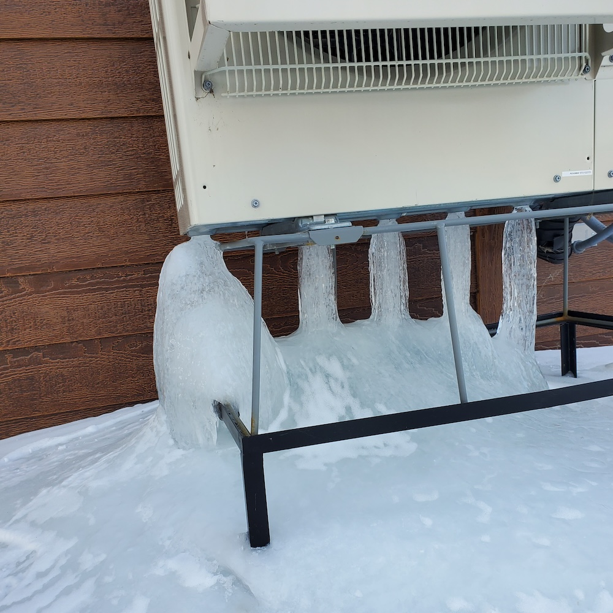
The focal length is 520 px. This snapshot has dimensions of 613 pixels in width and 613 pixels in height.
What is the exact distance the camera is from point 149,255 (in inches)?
62.9

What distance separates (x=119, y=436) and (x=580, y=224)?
168cm

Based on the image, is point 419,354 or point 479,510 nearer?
point 479,510

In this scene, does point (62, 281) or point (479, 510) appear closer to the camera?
point (479, 510)

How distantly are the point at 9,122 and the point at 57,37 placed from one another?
276 mm

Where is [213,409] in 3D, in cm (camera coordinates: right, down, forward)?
(-19, 21, 108)

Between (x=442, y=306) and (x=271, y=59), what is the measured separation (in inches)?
47.1

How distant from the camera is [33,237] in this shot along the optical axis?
1.52 metres

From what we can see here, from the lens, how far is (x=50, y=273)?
1.54 meters

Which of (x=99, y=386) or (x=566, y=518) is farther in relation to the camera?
(x=99, y=386)

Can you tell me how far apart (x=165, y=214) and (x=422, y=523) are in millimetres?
1163

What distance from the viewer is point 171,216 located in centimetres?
160

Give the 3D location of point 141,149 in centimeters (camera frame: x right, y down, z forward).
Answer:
(-49, -47, 155)

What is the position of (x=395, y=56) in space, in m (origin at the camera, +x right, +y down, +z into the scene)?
(0.14, -0.39, 0.82)

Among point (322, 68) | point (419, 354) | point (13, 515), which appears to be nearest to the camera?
point (322, 68)

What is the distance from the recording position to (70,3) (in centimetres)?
147

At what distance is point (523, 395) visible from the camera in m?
0.90

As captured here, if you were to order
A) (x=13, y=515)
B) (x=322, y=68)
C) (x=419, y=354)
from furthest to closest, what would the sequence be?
1. (x=419, y=354)
2. (x=13, y=515)
3. (x=322, y=68)

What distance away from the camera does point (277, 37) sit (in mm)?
798

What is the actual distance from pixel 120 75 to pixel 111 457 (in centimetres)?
107

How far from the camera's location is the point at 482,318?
1.85 meters

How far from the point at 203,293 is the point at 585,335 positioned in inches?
61.7

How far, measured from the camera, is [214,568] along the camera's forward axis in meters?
0.80
